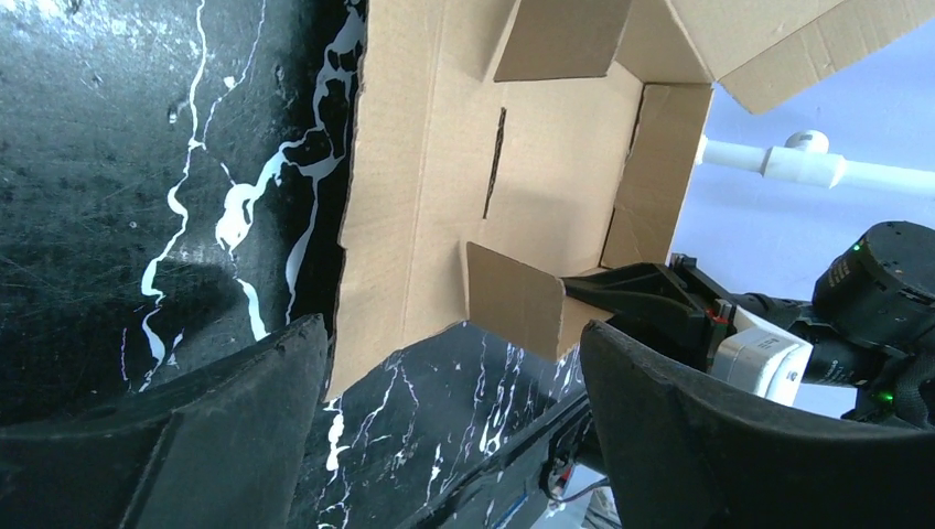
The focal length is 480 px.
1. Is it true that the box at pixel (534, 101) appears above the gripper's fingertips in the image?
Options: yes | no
yes
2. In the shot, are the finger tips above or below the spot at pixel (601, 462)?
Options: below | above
above
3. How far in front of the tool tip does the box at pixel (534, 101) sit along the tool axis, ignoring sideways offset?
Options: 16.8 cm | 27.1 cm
16.8 cm
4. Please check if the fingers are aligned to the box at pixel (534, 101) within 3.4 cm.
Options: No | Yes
No
